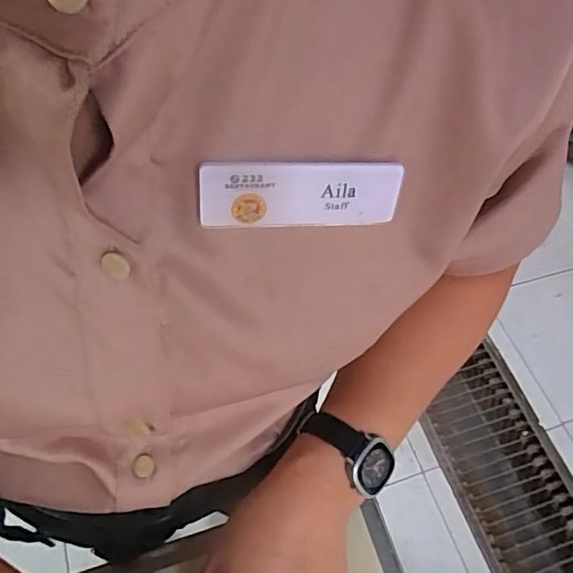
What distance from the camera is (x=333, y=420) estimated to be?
1.112 feet

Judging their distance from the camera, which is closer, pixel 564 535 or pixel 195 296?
pixel 195 296

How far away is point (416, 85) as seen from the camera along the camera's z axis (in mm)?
186

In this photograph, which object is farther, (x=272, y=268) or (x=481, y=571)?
(x=481, y=571)

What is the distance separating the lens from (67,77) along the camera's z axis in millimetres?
138

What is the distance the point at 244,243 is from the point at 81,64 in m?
0.091

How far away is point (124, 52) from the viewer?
0.147 meters

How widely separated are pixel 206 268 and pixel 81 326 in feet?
0.174

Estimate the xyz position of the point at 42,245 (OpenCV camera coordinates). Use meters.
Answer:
(-0.087, -0.015, 0.189)

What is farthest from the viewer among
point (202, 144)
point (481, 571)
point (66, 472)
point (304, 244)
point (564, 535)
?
point (564, 535)

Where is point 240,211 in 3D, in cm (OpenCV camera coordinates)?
(-1.7, -2.8, 19.6)

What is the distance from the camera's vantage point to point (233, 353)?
8.69 inches

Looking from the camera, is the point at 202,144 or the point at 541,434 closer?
the point at 202,144

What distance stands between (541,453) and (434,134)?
4.753 feet

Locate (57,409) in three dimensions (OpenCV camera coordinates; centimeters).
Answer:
(-9.2, 4.9, 21.2)

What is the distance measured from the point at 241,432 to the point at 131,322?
123 millimetres

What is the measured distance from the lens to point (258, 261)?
0.213m

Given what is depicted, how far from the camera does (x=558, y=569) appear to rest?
136.6 centimetres

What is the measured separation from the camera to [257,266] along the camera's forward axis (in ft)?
0.699

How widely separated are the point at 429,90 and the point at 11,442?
0.844ft

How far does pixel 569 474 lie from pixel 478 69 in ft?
4.750

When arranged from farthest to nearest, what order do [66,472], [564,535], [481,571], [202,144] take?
1. [564,535]
2. [481,571]
3. [66,472]
4. [202,144]

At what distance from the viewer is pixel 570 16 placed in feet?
0.614
